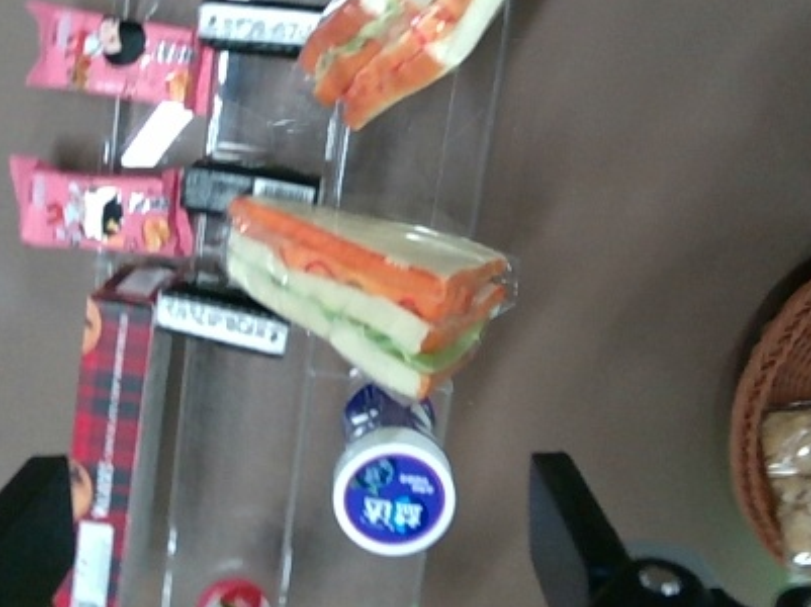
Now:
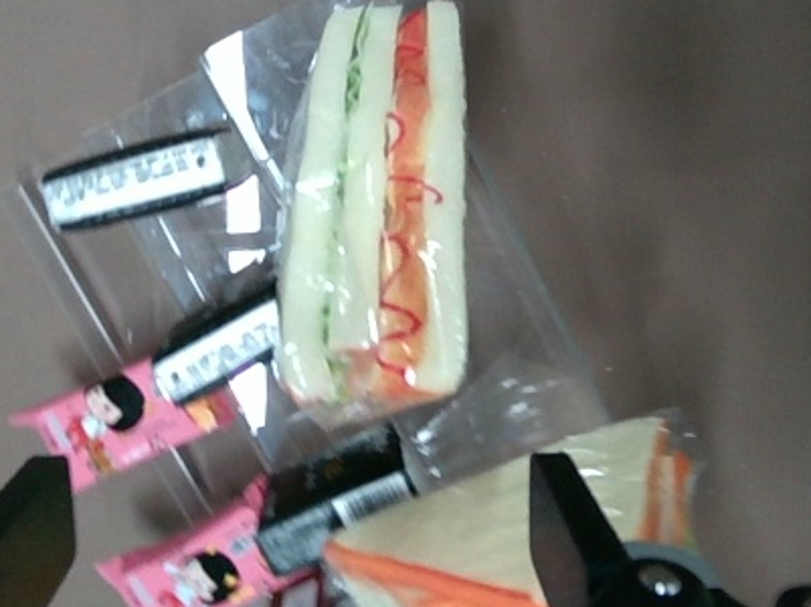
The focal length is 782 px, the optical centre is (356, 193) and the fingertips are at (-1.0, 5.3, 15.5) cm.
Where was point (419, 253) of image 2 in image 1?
out of view
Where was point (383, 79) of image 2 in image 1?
out of view
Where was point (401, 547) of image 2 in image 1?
[298, 215]
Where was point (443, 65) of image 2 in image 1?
out of view
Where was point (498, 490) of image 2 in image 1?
[379, 225]
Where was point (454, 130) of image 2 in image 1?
out of view
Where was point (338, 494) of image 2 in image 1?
[263, 178]
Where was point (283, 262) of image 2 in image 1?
out of view
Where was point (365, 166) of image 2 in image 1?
out of view
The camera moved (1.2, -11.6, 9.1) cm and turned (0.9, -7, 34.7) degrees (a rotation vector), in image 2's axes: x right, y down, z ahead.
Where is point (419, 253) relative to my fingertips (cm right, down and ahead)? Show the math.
Match in image 1: out of view, so can't triangulate
Depth by eye ≈ 21.9 cm
Right of the camera = (x - centre x) · depth / focal length = (419 - 356) · 21.9 / 782 = 1.8 cm
Down from the camera = (y - centre y) · depth / focal length = (253 - 193) · 21.9 / 782 = 1.7 cm
From the fingertips = (right, down, depth) - fingertips = (1.8, 1.7, 21.9) - (-1.0, 5.3, 15.5) = (2.8, -3.6, 6.4) cm
Between the fingers? no
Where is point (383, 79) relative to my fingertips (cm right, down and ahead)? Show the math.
Match in image 1: out of view, so can't triangulate
Depth by eye ≈ 25.9 cm
Right of the camera = (x - centre x) · depth / focal length = (383 - 356) · 25.9 / 782 = 0.9 cm
Down from the camera = (y - centre y) · depth / focal length = (79 - 193) · 25.9 / 782 = -3.8 cm
From the fingertips = (right, down, depth) - fingertips = (0.9, -3.8, 25.9) - (-1.0, 5.3, 15.5) = (1.9, -9.1, 10.4) cm
Between the fingers? no
